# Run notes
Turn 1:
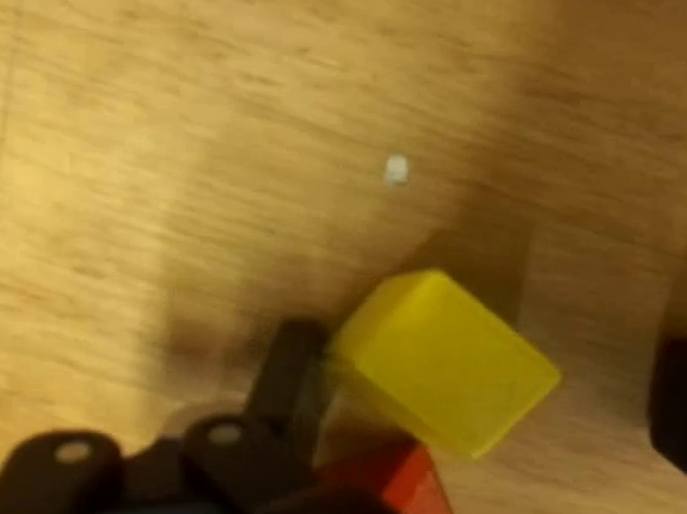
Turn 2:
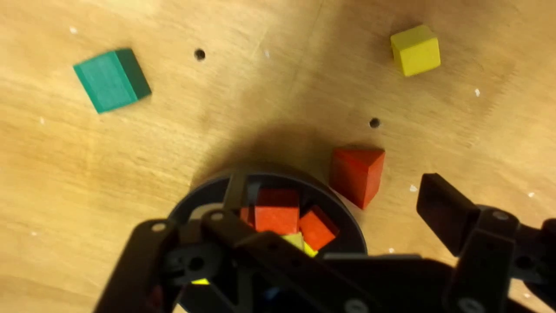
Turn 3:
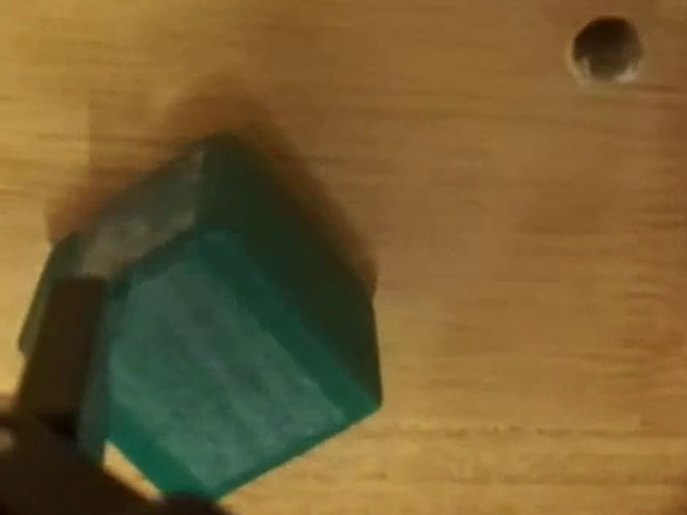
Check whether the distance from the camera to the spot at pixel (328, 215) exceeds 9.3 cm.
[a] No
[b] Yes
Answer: b
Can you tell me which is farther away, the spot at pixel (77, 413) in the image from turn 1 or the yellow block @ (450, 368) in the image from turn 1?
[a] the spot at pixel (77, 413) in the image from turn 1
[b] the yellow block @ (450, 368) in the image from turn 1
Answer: a
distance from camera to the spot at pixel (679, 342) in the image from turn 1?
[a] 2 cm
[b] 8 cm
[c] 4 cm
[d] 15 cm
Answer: d
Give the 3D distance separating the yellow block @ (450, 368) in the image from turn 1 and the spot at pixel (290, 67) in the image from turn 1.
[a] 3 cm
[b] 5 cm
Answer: b
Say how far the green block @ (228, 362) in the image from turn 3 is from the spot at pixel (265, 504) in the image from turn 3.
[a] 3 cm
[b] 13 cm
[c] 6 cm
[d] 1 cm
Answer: c
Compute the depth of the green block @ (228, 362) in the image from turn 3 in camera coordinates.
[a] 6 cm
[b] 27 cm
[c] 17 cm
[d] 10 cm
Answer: c
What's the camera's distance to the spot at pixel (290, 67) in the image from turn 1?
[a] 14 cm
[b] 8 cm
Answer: a
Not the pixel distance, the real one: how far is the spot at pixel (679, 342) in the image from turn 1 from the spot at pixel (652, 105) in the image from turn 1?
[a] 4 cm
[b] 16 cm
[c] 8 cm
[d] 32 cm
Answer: a
